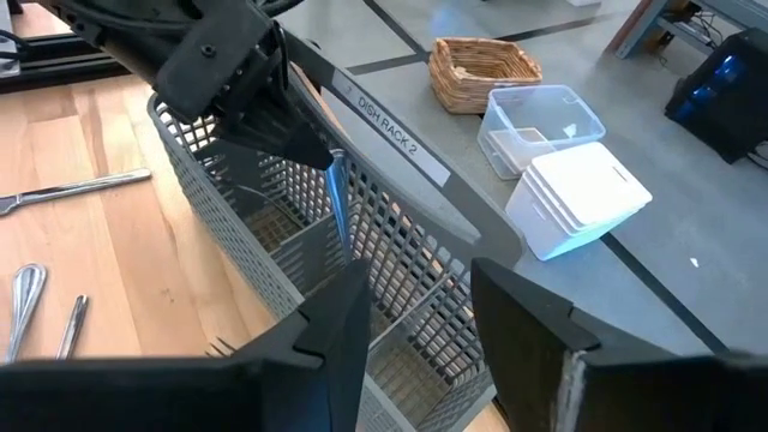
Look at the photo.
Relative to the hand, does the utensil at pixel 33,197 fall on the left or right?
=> Going by the photo, left.
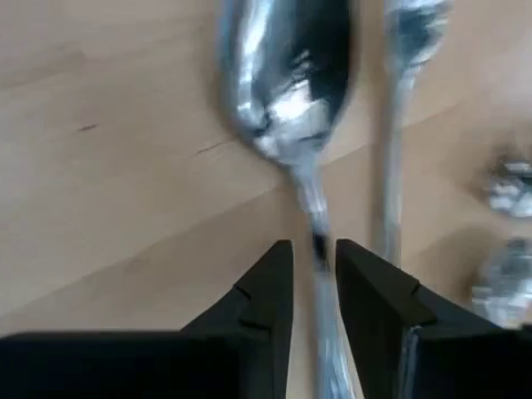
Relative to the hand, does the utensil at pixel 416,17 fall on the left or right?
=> Going by the photo, right.
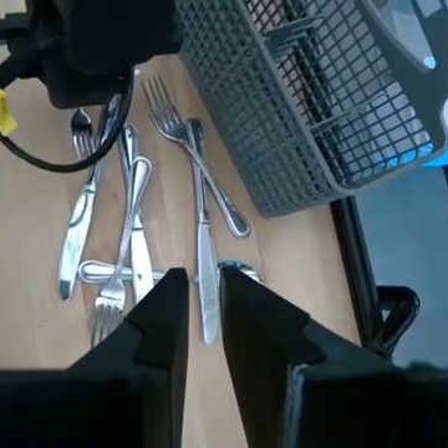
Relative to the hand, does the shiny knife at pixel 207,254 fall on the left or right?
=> Going by the photo, right.
